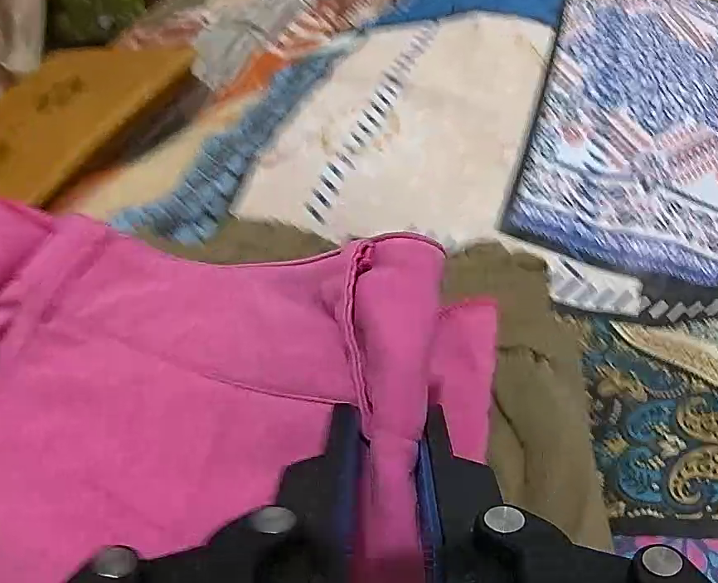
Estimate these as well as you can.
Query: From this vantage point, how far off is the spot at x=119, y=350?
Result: About 17.8 cm.
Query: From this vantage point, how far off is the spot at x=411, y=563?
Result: About 10.3 cm.
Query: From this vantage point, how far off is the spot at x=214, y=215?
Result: About 31.5 cm.
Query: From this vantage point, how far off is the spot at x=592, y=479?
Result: About 13.4 cm.
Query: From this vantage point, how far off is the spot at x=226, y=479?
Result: About 14.3 cm.
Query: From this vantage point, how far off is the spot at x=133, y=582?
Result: About 6.2 cm.
